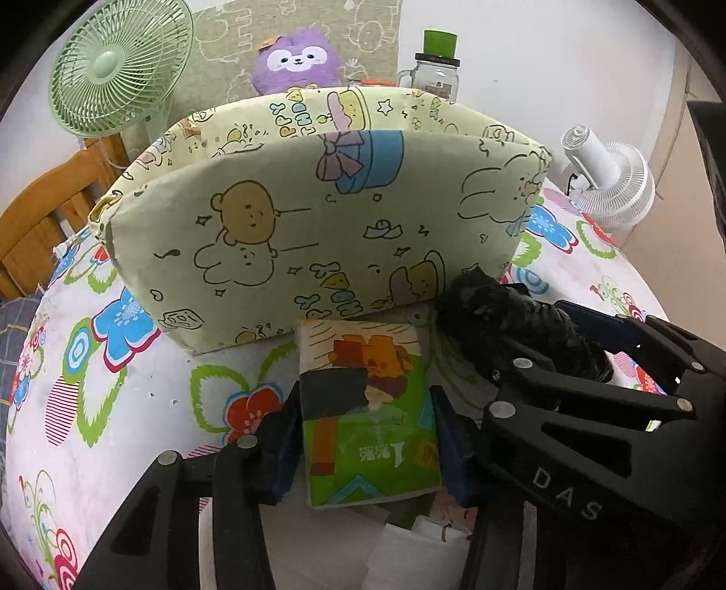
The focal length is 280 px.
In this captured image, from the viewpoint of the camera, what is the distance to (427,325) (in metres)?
0.15

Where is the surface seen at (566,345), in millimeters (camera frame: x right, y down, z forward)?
(92, 13, 104)

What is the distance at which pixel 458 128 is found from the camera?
142mm

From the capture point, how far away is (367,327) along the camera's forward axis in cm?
11.4

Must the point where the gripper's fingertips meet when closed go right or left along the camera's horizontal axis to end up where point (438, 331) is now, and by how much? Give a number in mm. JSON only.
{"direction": "right", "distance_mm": 39}

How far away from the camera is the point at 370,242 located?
0.346 feet

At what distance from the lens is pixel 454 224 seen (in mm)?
110

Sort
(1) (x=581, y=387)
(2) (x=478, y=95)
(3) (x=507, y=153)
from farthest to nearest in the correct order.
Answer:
(2) (x=478, y=95)
(3) (x=507, y=153)
(1) (x=581, y=387)

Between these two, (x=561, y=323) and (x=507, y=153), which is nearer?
(x=507, y=153)

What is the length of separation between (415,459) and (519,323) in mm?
72

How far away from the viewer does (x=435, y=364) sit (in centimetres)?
13.7

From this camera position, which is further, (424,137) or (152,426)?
(152,426)

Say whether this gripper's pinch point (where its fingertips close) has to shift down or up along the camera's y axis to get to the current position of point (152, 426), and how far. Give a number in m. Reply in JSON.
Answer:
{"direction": "down", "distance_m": 0.023}

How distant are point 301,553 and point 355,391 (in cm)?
7.6

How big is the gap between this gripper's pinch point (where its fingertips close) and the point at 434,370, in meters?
0.04

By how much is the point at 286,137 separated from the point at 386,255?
5.79 inches

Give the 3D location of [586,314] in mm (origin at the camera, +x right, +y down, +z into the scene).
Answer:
(122, -2, 118)

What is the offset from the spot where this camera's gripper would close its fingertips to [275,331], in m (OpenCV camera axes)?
(-0.045, -0.028, 0.003)

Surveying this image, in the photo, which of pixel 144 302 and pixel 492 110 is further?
pixel 492 110

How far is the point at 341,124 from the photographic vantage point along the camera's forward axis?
0.597ft

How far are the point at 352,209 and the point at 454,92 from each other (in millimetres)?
417

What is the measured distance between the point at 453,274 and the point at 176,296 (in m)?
0.13

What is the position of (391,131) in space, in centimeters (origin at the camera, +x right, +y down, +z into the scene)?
(0.8, -5.9, 7.4)

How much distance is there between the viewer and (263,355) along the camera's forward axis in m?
0.14

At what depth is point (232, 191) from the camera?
0.231 ft

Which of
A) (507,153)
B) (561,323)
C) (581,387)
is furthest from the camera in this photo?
(561,323)
